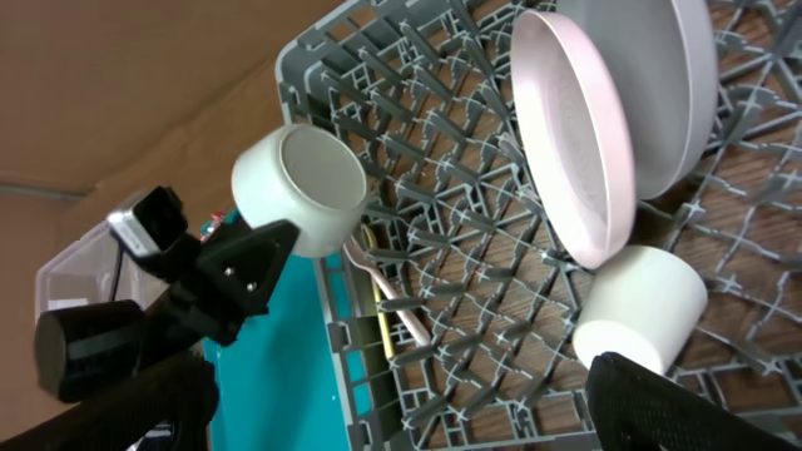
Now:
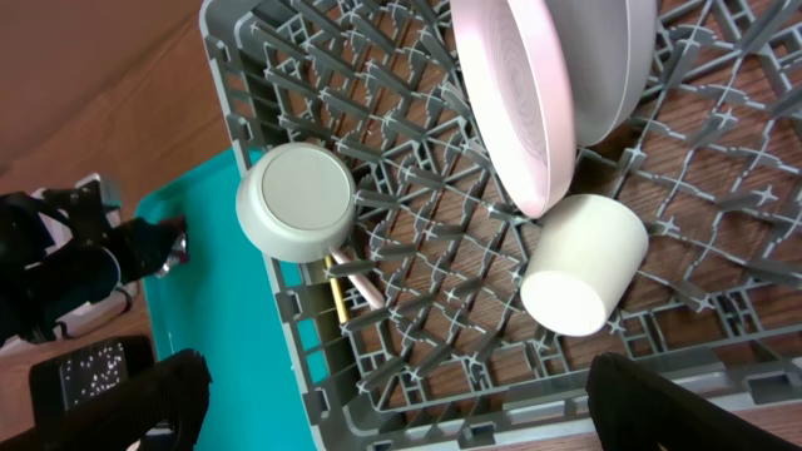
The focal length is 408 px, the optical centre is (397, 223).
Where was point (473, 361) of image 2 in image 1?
[521, 406]
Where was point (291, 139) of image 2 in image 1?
hidden
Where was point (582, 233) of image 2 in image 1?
[637, 285]
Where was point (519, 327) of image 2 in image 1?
[566, 375]
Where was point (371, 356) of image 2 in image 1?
[414, 393]
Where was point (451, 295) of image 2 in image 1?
[501, 337]
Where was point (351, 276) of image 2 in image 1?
[399, 311]
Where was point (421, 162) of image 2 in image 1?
[473, 205]
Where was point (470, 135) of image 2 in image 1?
[523, 182]
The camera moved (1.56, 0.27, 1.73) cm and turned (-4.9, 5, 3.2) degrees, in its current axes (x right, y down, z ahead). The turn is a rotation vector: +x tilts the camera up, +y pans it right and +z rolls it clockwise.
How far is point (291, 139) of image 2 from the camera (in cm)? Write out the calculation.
Same point in image 1: hidden, so can't triangulate
Depth ≈ 48.3 cm
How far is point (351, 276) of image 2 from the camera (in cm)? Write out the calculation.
Same point in image 1: (399, 311)
Lens distortion: small
Without the rotation = (399, 311) rotated by (4.9, -5, -3.2) degrees = (367, 276)
Disparity in x = 367 − 351 = 16 px
Pixels from centre = 367 − 397 = -30 px
Depth = (focal length × move right − pixels from centre × move ahead) / disparity = (408 × 1.56 − (-30) × 1.73) / 16 = (636.48 − (-51.9)) / 16 = 688.38 / 16 = 43.0 cm
